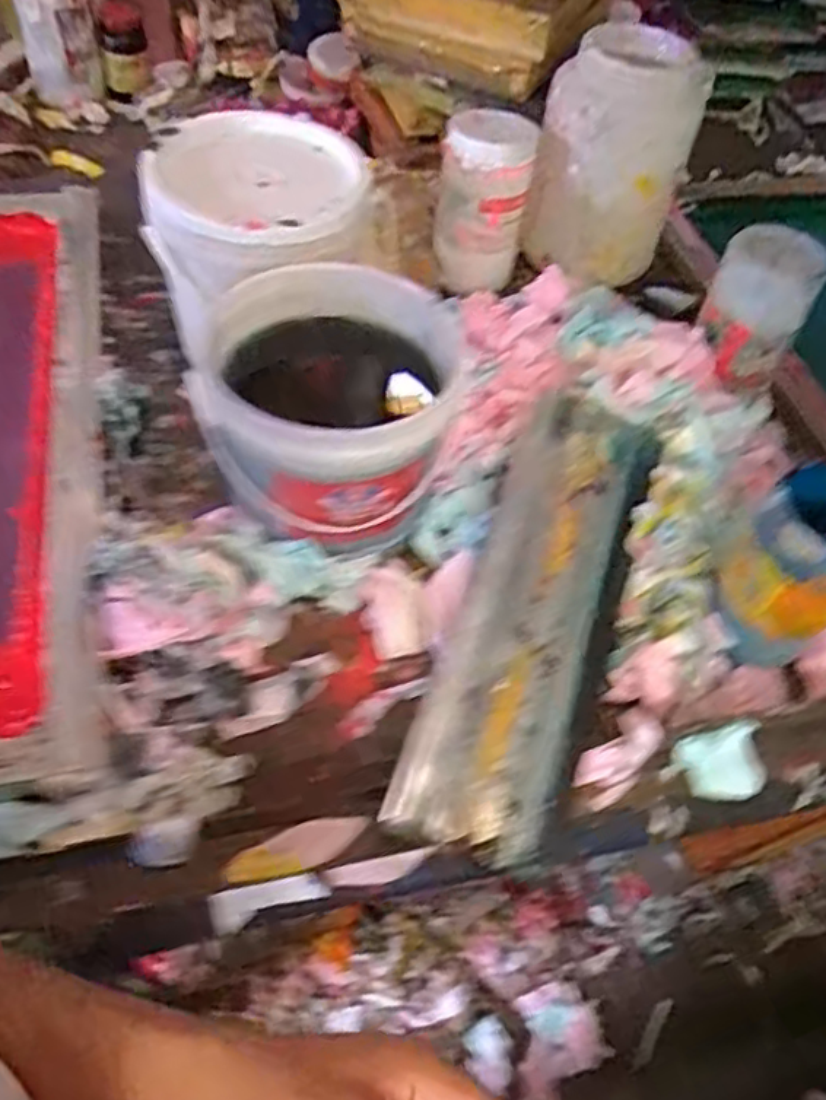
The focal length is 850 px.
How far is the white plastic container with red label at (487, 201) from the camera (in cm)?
95.9
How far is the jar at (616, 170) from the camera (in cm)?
95.1
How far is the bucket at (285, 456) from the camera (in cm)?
71.4
